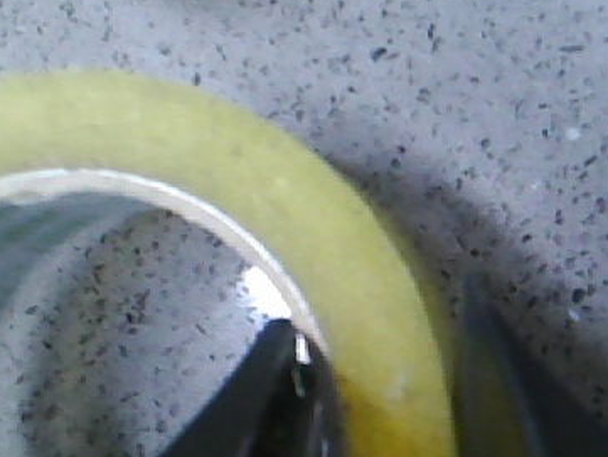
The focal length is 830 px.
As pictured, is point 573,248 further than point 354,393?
Yes

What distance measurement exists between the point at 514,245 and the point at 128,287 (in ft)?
0.285

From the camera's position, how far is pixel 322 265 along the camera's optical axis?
0.365 feet

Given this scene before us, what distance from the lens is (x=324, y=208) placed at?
0.369 ft

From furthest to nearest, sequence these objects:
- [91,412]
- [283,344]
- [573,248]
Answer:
[91,412], [573,248], [283,344]

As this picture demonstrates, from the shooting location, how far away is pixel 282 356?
3.98 inches

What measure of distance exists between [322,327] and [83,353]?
0.098 metres

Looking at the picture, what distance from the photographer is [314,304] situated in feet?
0.364

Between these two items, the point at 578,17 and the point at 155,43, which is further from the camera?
the point at 155,43

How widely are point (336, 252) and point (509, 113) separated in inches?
3.22

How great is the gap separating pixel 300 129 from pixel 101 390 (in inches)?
2.85

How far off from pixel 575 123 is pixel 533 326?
44 mm

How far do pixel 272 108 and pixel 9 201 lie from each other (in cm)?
8.2

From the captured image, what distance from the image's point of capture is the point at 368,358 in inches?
4.31

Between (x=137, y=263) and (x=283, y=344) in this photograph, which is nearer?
(x=283, y=344)

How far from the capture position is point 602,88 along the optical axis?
172 millimetres

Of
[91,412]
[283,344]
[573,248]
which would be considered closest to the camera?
[283,344]

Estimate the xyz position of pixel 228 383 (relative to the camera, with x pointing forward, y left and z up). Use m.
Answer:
(0.096, 0.008, -0.017)

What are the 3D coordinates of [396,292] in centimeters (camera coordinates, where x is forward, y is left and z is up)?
(11.1, -1.2, -0.8)

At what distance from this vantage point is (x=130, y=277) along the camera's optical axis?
19.4 cm

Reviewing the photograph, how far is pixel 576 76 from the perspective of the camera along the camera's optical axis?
174mm

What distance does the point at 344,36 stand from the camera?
18.8 cm

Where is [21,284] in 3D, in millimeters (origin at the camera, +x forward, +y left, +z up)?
(171, 55, -11)
